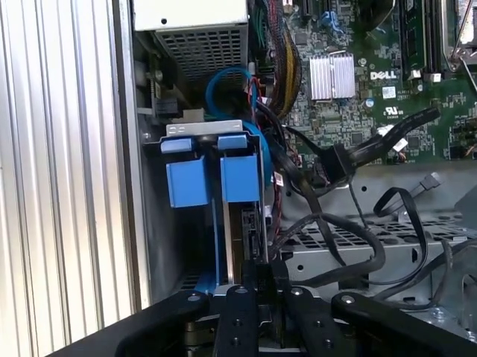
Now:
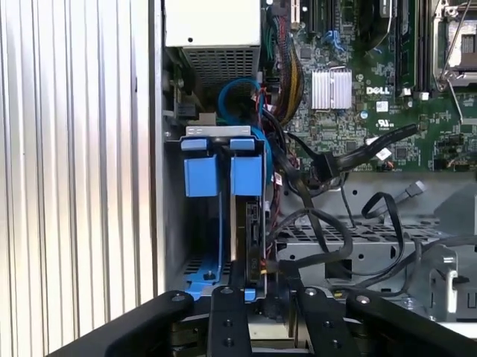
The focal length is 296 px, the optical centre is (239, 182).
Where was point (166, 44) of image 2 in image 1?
[136, 28]
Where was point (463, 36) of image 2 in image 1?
[474, 8]
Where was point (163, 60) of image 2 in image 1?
[134, 48]
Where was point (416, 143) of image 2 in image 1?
[429, 131]
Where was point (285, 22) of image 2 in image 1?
[275, 2]
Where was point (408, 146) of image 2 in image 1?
[420, 134]
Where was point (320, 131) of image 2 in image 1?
[323, 123]
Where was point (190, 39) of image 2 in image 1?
[163, 21]
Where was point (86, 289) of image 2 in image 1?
[77, 312]
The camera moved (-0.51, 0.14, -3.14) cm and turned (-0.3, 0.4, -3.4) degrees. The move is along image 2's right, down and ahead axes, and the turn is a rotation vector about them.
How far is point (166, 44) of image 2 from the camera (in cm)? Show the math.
Match in image 1: (136, 28)
Lens distortion: small
Corrected for the turn = (136, 28) rotated by (0.3, -0.4, 3.4) degrees = (143, 20)
Shift in y = 20 - 44 = -24 px
Pixels from centre = 20 - 182 = -162 px
Depth = (focal length * move down - pixels from centre * move ahead) / shift = (296 * 0.14 - (-162) * (-3.14)) / (-24) = (41.44 - 508.68) / (-24) = -467.24 / (-24) = 19.5 cm
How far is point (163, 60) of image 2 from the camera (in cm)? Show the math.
Match in image 1: (134, 48)
Lens distortion: small
Corrected for the turn = (134, 48) rotated by (0.3, -0.4, 3.4) degrees = (140, 40)
Shift in x = 140 - 163 = -23 px
Pixels from centre = 140 - 239 = -99 px
Depth = (focal length * move right - pixels from centre * move ahead) / shift = (296 * (-0.51) - (-99) * (-3.14)) / (-23) = (-150.96 - 310.86) / (-23) = -461.82 / (-23) = 20.1 cm
